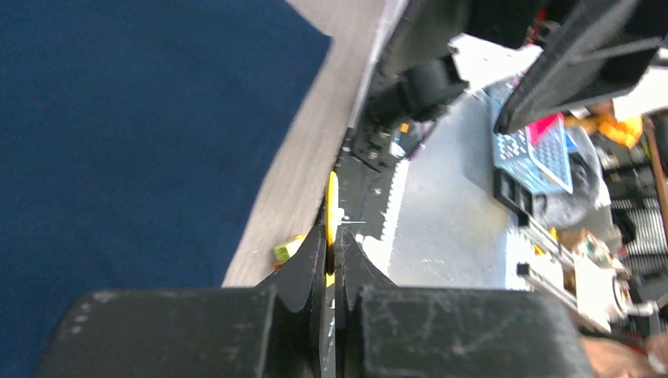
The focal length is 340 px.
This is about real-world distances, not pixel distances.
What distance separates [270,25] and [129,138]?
0.820 ft

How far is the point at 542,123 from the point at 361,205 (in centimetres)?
64.6

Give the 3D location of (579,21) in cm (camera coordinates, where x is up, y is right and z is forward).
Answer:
(6.3, 9.2, 12.6)

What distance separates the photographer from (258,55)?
1.441ft

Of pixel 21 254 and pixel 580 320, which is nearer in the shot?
pixel 21 254

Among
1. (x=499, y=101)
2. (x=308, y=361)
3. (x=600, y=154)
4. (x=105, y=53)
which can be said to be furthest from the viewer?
(x=600, y=154)

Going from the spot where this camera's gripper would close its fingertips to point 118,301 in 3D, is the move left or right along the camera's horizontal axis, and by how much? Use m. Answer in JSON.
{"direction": "left", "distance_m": 0.018}

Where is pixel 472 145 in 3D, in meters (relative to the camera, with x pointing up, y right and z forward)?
(0.097, 0.301, 0.740)

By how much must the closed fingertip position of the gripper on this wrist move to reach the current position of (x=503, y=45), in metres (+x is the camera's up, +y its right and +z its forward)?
(0.104, 0.103, 0.050)

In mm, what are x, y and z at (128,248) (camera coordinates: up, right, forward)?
(-53, -185, 302)

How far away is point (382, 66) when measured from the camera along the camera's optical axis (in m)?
0.178

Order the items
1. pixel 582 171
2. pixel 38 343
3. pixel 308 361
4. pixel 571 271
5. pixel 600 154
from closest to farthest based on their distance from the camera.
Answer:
pixel 308 361 < pixel 38 343 < pixel 571 271 < pixel 582 171 < pixel 600 154

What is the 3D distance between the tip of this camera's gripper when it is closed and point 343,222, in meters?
0.320

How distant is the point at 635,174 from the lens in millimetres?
2878

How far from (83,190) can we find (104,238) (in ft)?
0.146

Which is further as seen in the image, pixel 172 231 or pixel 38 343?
pixel 172 231

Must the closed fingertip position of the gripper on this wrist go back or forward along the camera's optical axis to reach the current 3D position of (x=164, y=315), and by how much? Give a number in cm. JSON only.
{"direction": "back", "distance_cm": 11.7}

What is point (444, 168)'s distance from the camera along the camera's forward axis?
65.2cm

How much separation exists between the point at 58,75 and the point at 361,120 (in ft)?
1.199

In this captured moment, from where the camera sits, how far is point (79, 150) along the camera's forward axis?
29.6 cm

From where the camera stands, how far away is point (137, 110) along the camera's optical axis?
333 mm

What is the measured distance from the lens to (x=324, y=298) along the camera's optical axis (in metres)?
0.080

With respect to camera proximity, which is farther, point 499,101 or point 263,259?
point 499,101

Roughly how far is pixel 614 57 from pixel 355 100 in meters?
0.402

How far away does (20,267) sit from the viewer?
256 millimetres

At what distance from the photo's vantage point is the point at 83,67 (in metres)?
0.312

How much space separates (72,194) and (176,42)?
0.636ft
